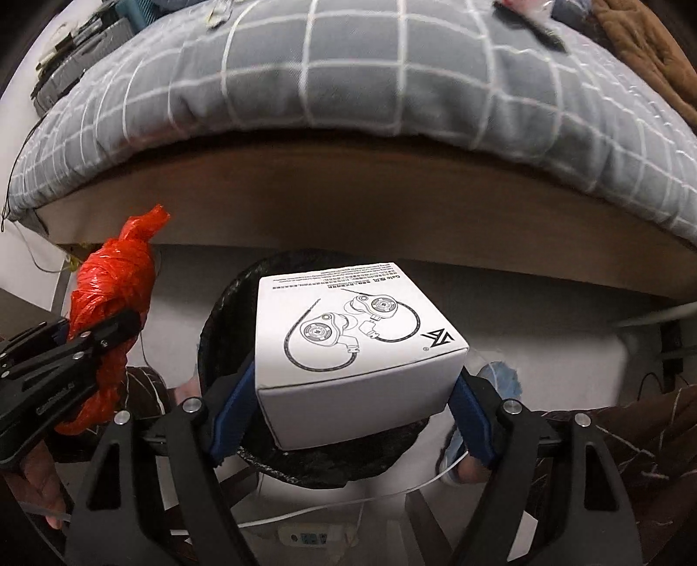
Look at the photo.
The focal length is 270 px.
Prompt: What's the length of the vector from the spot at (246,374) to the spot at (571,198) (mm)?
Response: About 254 mm.

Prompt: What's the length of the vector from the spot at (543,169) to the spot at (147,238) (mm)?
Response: About 291 mm.

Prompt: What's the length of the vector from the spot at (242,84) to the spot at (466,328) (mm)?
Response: About 551 mm.

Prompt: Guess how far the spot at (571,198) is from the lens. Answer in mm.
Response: Around 162 mm.

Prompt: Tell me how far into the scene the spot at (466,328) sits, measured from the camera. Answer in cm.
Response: Maybe 52.6 cm.

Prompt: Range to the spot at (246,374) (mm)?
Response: Depth: 88 mm.

